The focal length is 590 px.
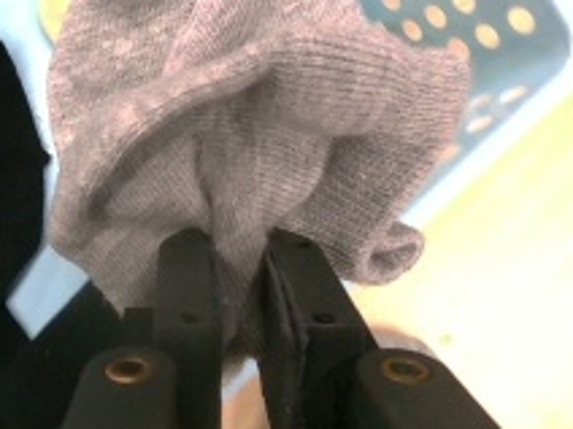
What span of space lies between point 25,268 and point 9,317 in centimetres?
2.0

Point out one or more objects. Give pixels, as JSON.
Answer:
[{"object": "grey sock", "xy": [255, 106]}]

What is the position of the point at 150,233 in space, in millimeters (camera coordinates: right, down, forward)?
(-27, 4, 113)

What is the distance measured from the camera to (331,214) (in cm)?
11.3

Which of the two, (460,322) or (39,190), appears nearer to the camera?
(39,190)

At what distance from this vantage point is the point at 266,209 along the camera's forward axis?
0.343 ft

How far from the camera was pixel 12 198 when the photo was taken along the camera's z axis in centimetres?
21.1

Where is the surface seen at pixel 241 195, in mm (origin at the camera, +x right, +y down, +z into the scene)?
(-8, -3, 104)

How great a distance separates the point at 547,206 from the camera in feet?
0.974

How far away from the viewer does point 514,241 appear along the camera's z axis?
0.292 metres

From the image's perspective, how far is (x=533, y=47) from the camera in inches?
8.25

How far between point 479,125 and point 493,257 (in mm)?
106

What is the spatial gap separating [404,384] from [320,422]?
0.016 meters

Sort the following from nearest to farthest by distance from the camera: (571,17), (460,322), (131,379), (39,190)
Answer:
(131,379) → (571,17) → (39,190) → (460,322)

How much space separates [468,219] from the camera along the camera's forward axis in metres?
0.284

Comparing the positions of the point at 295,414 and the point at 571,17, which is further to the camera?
the point at 571,17

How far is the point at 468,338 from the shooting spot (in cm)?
28.6

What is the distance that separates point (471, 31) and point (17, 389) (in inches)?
8.19
